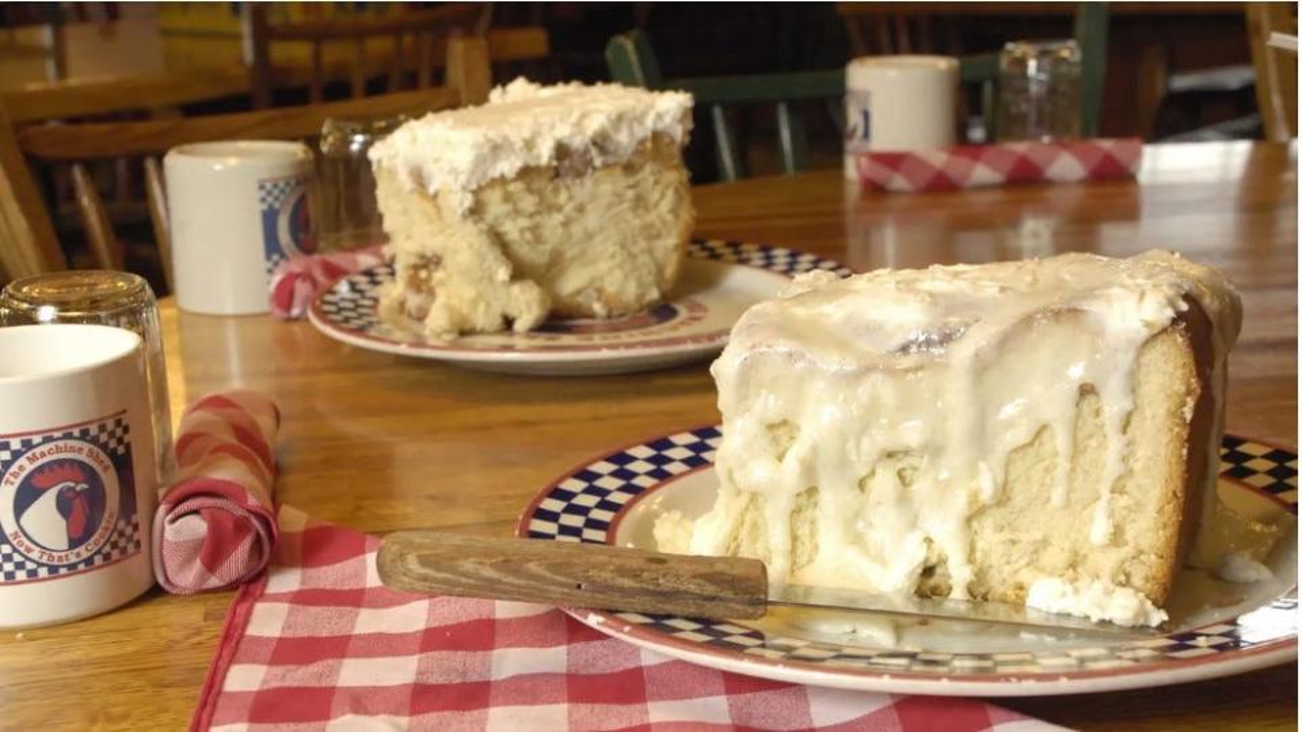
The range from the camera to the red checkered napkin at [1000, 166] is 5 feet.
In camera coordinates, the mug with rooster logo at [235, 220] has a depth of 4 feet.
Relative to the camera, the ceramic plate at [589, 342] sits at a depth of 4 feet.
